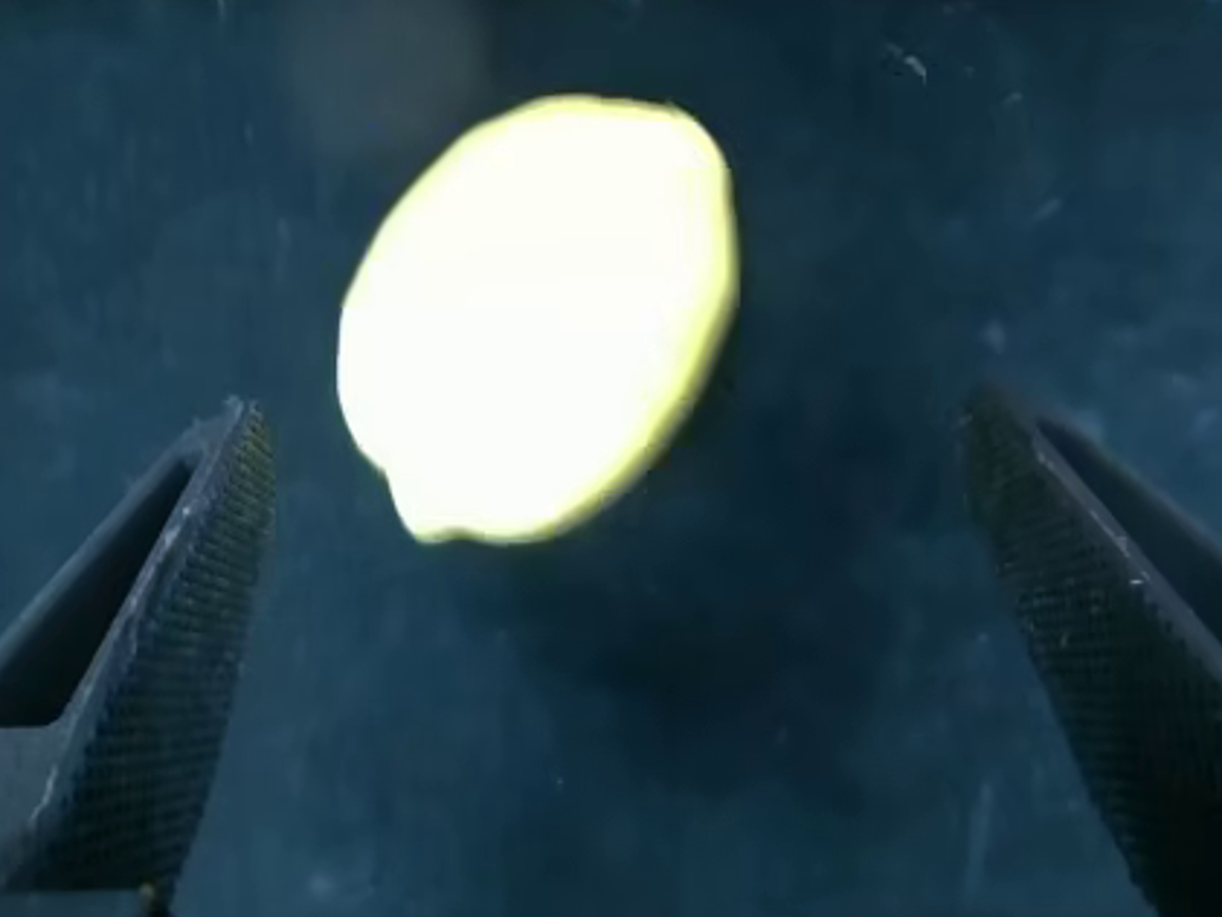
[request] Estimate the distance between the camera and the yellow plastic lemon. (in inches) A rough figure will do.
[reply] about 6 inches
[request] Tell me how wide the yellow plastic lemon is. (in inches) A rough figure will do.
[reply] about 3 inches
